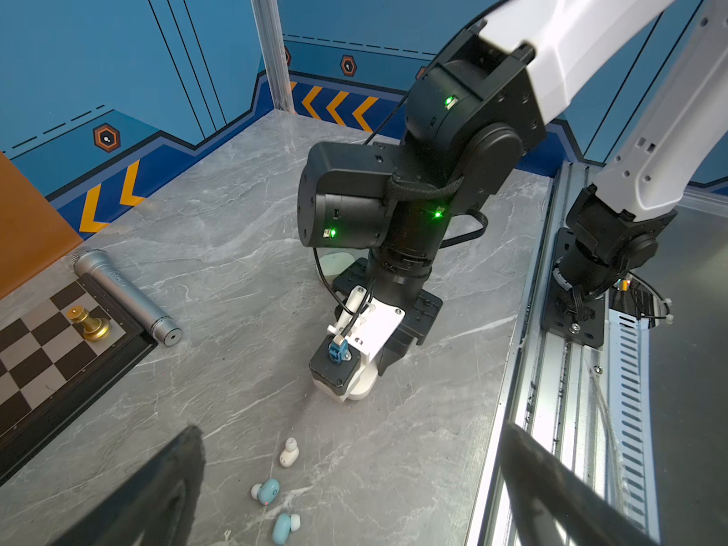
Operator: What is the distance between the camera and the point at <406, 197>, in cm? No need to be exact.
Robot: roughly 21 cm
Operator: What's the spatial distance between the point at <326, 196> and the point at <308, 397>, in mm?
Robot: roughly 252 mm
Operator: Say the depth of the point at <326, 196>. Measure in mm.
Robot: roughly 203 mm
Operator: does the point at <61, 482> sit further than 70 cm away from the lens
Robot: no
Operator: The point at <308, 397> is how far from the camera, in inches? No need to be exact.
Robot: roughly 14 in
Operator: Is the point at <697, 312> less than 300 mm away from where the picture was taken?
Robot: no
